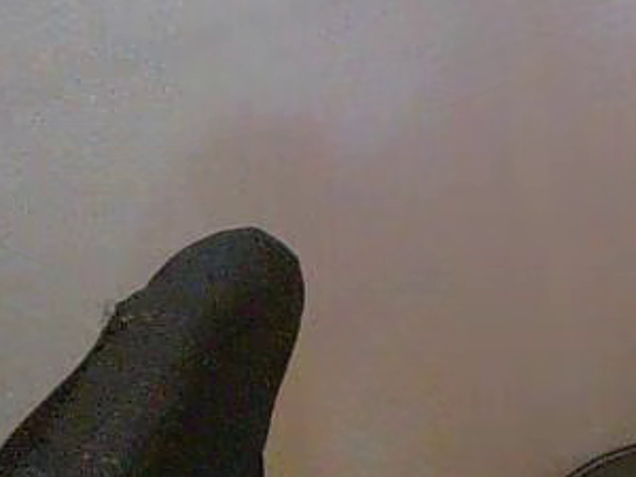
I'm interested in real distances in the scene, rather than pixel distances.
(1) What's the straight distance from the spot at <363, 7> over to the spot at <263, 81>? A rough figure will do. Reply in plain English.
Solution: It's about 55mm.
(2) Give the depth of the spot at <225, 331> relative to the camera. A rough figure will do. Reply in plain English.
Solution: I'd estimate 80mm.
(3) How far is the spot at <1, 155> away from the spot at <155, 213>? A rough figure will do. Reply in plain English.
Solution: approx 70mm
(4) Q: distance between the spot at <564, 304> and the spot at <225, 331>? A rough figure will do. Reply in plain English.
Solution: I'd say 446mm.
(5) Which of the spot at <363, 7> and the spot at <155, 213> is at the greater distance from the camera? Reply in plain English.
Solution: The spot at <155, 213> is further away.
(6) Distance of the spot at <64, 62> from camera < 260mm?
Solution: No
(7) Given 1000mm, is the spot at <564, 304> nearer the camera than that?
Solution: Yes
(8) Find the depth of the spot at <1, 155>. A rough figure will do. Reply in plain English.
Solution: 400mm or so.
